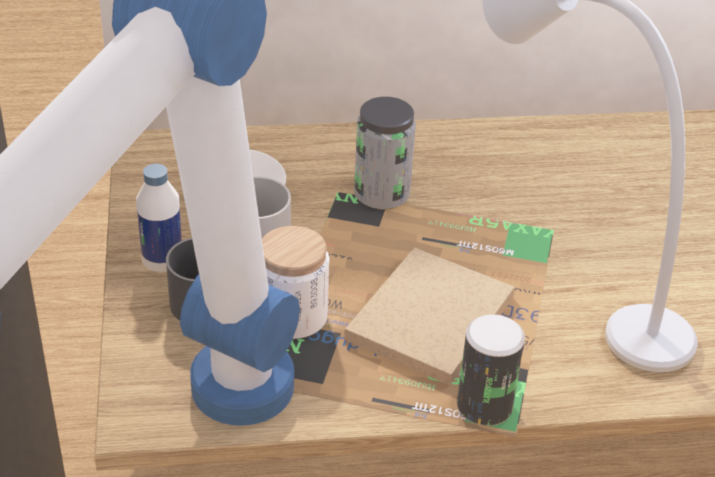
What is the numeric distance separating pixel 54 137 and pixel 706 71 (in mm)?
1381

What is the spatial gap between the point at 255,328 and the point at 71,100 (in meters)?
0.420

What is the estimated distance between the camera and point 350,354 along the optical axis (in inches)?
59.65

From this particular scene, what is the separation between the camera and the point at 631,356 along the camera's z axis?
150.9cm

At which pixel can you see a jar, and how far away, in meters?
(384, 152), 1.667 meters

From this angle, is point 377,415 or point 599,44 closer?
point 377,415

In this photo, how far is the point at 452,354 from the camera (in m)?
1.494

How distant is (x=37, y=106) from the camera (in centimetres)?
344.7

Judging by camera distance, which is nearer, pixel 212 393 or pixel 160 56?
pixel 160 56

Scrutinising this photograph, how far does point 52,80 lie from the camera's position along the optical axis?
3548 millimetres

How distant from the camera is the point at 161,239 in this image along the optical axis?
5.198 feet

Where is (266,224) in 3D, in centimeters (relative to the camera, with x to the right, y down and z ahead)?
(-11.7, -1.8, 158.4)

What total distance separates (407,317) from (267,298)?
0.827ft

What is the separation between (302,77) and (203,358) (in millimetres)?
661

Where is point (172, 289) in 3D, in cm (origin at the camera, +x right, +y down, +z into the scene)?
(-22.9, 6.3, 152.6)

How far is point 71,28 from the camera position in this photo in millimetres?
3773

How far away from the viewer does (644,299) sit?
161.4cm

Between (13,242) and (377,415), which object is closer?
(13,242)
